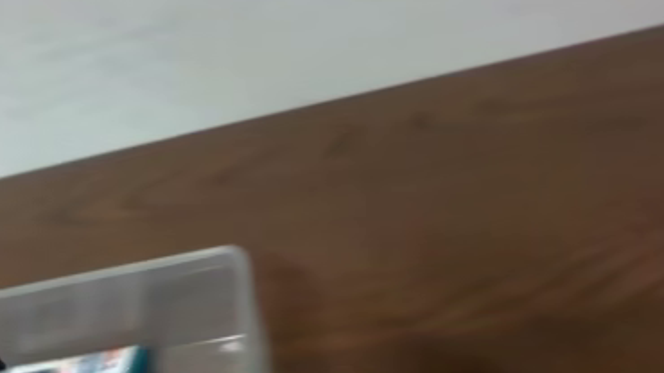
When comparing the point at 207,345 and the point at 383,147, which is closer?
the point at 207,345

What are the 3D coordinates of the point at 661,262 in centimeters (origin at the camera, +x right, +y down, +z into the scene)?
(25.1, 5.9, 46.2)

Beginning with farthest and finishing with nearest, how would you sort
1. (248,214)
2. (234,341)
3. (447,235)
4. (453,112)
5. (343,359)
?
(453,112) > (248,214) > (447,235) > (234,341) > (343,359)

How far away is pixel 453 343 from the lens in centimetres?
44.2

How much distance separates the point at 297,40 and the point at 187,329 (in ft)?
1.119

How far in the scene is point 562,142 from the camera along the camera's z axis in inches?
22.88

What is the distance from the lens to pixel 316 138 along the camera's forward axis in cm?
66.1

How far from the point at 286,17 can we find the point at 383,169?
19.4 centimetres

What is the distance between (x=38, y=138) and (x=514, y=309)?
1.895ft

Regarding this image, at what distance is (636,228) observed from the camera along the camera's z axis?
0.491m

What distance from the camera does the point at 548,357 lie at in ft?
1.379

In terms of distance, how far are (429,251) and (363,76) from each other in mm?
262

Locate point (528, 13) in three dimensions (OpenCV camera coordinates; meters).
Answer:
(0.212, -0.187, 0.663)

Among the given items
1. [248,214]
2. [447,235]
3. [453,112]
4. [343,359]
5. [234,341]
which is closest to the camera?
[343,359]

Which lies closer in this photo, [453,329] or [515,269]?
[453,329]

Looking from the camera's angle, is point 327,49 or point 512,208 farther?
point 327,49

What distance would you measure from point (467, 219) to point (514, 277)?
0.241ft

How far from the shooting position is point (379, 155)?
61.9 cm

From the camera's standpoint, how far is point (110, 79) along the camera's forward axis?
65.6 centimetres

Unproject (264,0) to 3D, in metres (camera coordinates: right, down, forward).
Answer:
(-0.071, -0.193, 0.618)

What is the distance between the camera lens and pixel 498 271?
19.01 inches

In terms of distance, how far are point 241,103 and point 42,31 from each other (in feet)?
0.751

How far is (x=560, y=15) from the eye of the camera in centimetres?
67.0
